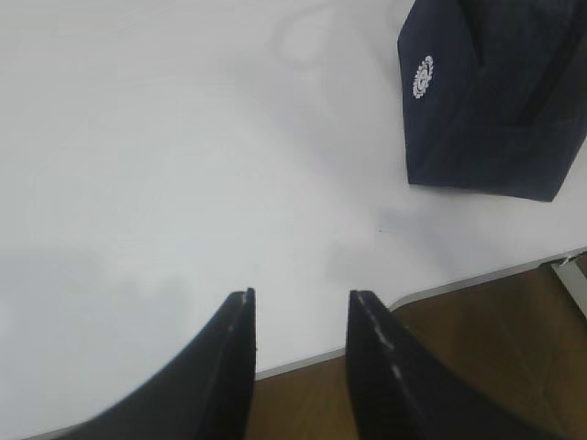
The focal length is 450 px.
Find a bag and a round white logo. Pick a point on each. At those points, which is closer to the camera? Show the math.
Bag: at (493, 69), depth ~ 28.7 cm
Round white logo: at (423, 78), depth ~ 37.3 cm
Compare the depths: 28.7 < 37.3
Answer: bag
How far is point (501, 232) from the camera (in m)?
0.368
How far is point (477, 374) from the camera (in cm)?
98.7
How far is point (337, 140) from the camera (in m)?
0.438
